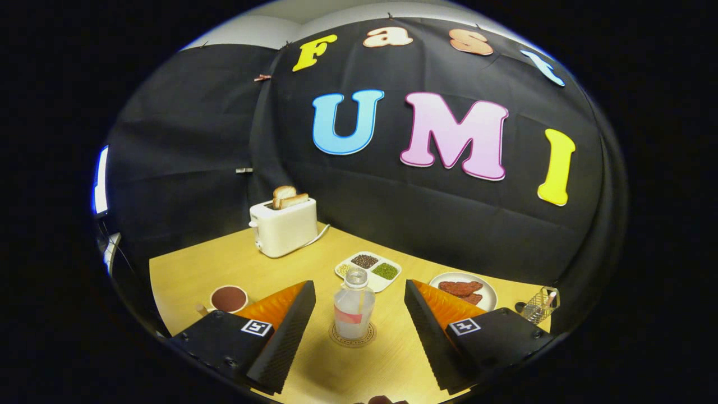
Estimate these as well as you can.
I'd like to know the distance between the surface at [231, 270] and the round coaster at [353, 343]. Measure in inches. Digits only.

15.8

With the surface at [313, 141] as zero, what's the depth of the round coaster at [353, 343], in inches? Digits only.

-18.9

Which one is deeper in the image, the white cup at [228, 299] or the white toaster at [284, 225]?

white toaster

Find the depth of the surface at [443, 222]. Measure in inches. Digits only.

21.0

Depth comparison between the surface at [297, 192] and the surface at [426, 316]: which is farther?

surface at [297, 192]

